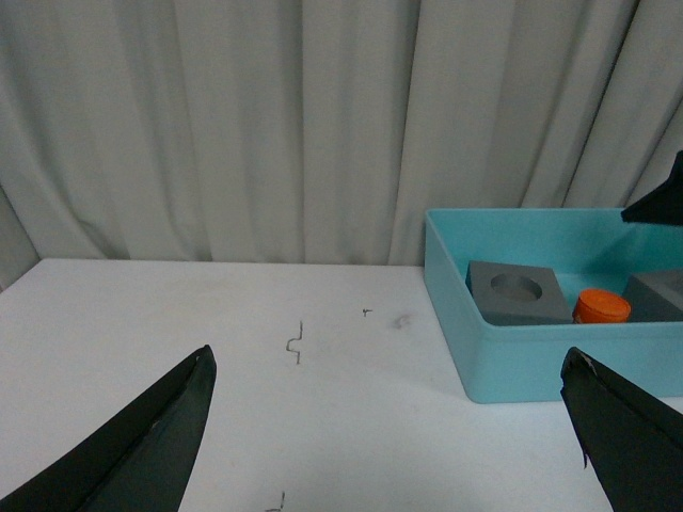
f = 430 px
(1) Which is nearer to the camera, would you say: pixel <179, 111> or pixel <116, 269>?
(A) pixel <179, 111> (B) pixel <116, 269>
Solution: A
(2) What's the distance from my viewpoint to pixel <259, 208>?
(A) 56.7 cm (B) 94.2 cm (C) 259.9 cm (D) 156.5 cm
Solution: A
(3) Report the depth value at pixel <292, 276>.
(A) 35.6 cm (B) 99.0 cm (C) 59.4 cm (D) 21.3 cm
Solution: C
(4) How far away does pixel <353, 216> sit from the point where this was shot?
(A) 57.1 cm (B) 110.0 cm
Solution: A
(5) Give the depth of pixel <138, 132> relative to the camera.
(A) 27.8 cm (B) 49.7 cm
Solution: B
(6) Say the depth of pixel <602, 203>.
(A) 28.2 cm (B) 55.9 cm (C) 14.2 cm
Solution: B
